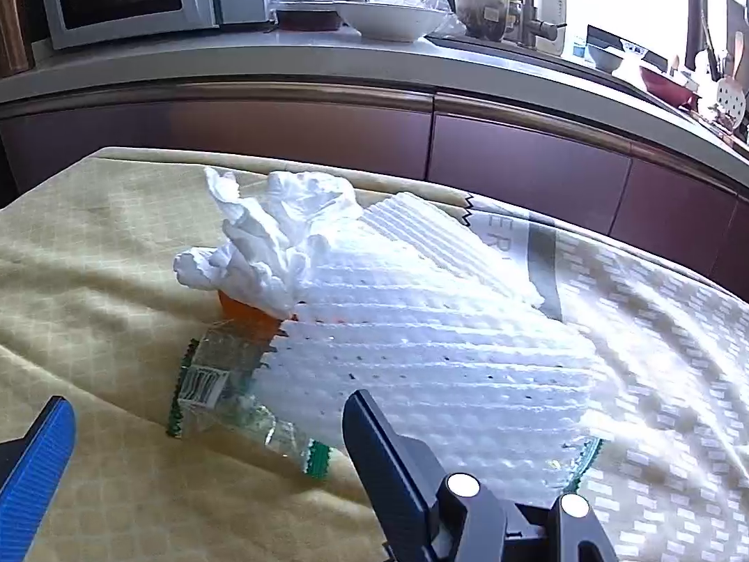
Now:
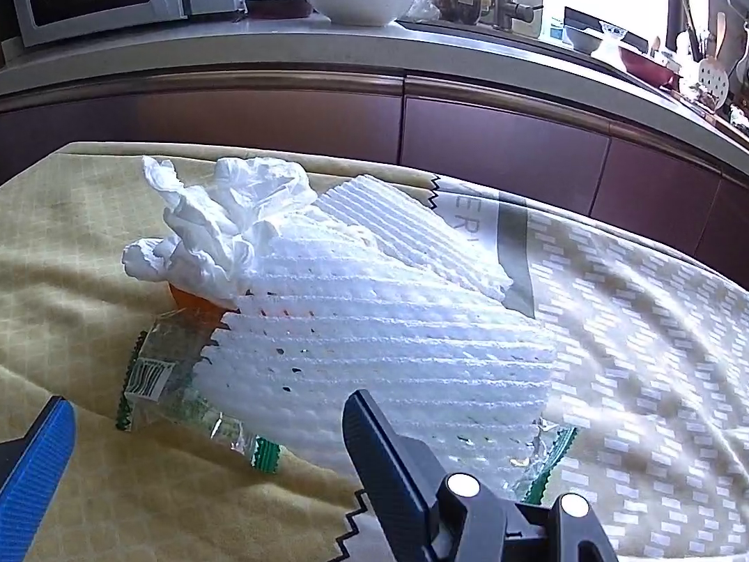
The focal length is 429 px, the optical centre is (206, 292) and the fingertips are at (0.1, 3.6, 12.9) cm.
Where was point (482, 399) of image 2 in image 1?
[529, 403]
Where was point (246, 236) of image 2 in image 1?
[300, 249]
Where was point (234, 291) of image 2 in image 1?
[290, 301]
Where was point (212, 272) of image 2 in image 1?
[270, 283]
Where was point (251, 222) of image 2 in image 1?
[304, 234]
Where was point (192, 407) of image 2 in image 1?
[248, 415]
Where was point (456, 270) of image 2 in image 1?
[494, 287]
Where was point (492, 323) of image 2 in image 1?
[535, 332]
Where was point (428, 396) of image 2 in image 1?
[479, 400]
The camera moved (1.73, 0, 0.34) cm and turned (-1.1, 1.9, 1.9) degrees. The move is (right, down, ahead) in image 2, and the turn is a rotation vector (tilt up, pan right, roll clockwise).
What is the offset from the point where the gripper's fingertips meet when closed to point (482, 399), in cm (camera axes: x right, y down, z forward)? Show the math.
In image 1: (529, 403)
Lens distortion: too large to triangulate
Depth ≈ 11.2 cm
Right of the camera ≈ 8.7 cm
Down from the camera ≈ 3.4 cm
Offset = (right, down, depth) - fingertips = (8.7, 3.4, 11.2) - (0.1, 3.6, 12.9) = (8.6, -0.2, -1.7) cm
Would the fingertips close on that exact spot? no
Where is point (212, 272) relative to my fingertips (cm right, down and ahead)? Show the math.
In image 1: (270, 283)
Lens distortion: small
Without the rotation = (270, 283) rotated by (1.1, -1.9, -1.9) degrees = (255, 273)
Parallax in x = 255 - 212 = 43 px
Pixels from centre = 255 - 206 = 49 px
Depth = (focal length * move right - pixels from centre * move ahead) / parallax = (429 * 1.73 - 49 * 0.34) / 43 = (742.17 - 16.66) / 43 = 725.51 / 43 = 16.9 cm
Right of the camera = (x - centre x) * depth / focal length = (212 - 206) * 16.9 / 429 = 0.2 cm
Down from the camera = (y - centre y) * depth / focal length = (272 - 292) * 16.9 / 429 = -0.8 cm
Offset = (right, down, depth) - fingertips = (0.2, -0.8, 16.9) - (0.1, 3.6, 12.9) = (0.1, -4.4, 4.0) cm
Would the fingertips close on that exact spot? no
